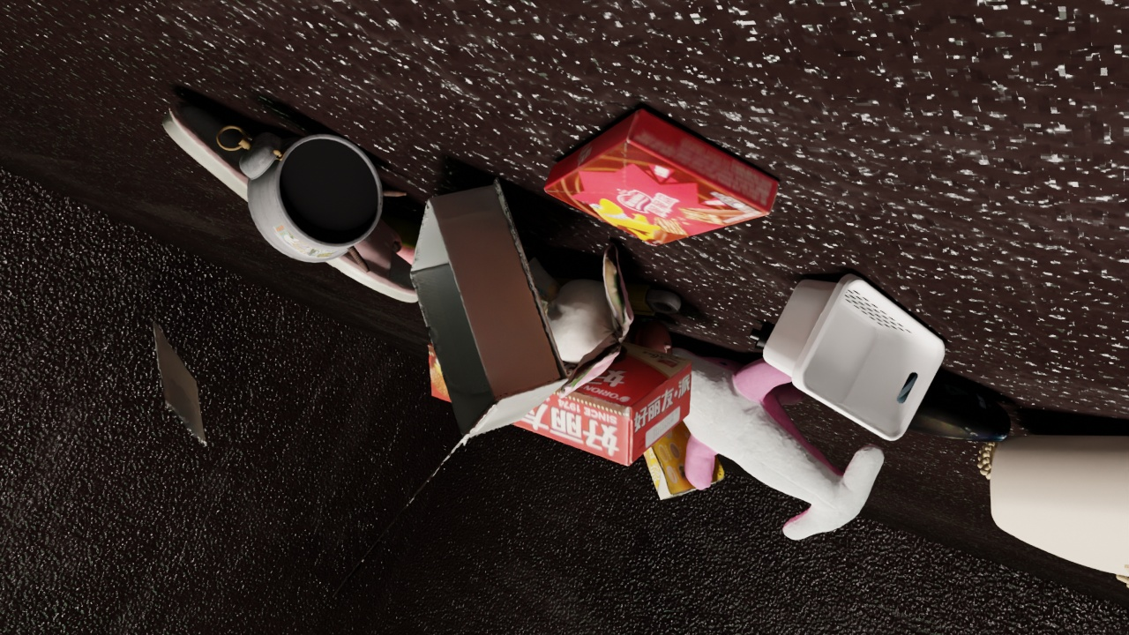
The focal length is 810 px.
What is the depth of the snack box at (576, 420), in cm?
77.1
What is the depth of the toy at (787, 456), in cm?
88.8
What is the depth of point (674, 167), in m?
0.461
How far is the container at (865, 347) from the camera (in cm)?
56.0
